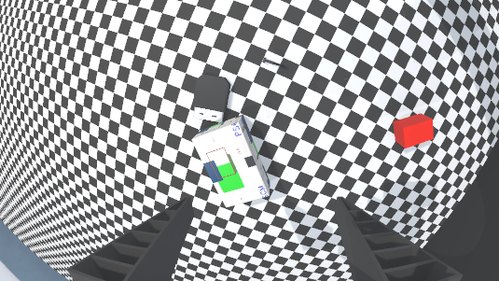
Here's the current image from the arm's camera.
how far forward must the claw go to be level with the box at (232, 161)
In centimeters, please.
approximately 7.9 cm
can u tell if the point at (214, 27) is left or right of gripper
left
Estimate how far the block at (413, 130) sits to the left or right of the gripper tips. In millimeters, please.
156 mm to the right
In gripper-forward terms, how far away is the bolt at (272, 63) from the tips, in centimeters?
approximately 10.1 cm
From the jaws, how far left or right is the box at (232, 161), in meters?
0.034 m to the left
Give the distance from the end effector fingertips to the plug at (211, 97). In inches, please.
approximately 5.1 in
